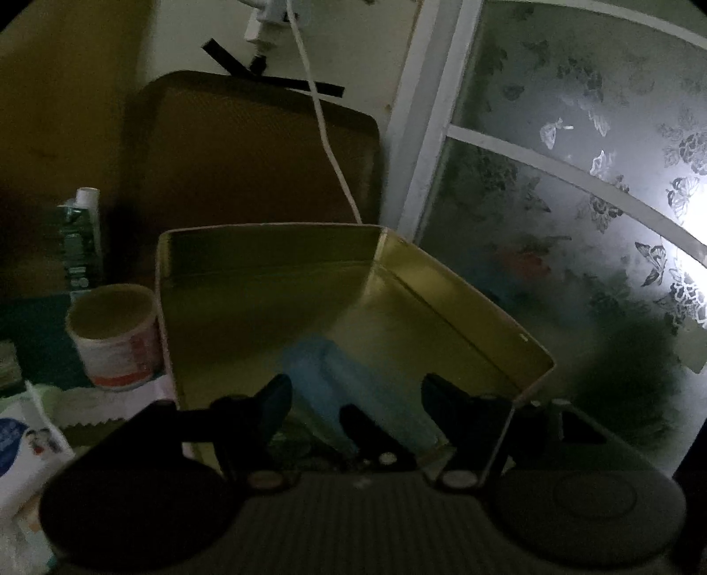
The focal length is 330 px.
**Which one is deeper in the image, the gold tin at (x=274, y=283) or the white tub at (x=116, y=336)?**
The gold tin is the farther one.

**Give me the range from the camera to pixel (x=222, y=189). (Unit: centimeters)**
It's 35.2 centimeters away.

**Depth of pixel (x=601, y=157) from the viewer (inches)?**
Its depth is about 11.0 inches.

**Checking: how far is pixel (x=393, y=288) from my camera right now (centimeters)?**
Close to 42.2 centimeters.

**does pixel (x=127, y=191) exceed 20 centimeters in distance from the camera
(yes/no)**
Yes.

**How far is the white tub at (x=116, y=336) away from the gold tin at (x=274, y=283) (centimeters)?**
About 20.3 centimeters apart.

